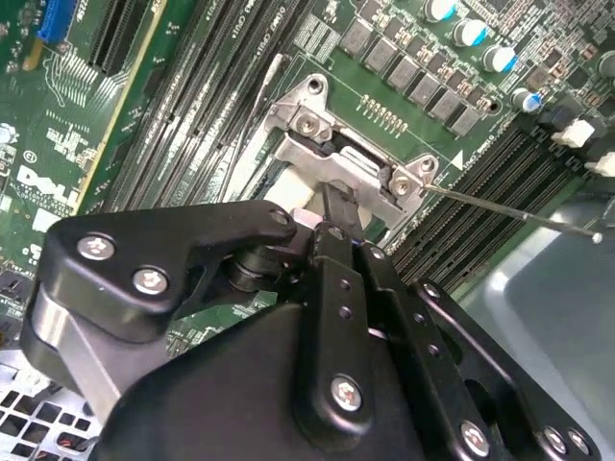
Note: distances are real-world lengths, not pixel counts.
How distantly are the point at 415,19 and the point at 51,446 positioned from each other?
0.983 ft

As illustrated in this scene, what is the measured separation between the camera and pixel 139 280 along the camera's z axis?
68 millimetres

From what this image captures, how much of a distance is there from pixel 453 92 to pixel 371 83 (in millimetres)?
30

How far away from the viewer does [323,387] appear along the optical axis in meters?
0.061

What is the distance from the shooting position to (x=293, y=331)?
3.17 inches

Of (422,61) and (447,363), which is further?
(422,61)

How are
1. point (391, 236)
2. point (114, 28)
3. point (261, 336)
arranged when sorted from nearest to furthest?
point (261, 336) → point (114, 28) → point (391, 236)

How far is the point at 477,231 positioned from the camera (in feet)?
0.571

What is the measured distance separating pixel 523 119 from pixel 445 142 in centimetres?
3.0

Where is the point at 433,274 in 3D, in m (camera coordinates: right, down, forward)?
(0.062, 0.022, 0.185)

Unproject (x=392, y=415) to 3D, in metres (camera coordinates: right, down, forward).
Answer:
(0.016, 0.035, 0.071)

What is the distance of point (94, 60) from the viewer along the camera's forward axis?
0.130 metres

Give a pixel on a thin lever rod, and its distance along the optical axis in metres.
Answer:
(508, 210), 0.117 metres

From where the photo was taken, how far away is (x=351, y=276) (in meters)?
0.098

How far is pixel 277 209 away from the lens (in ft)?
0.388

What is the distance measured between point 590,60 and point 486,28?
43mm

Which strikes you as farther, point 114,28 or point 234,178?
point 234,178

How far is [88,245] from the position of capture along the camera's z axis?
6.9cm
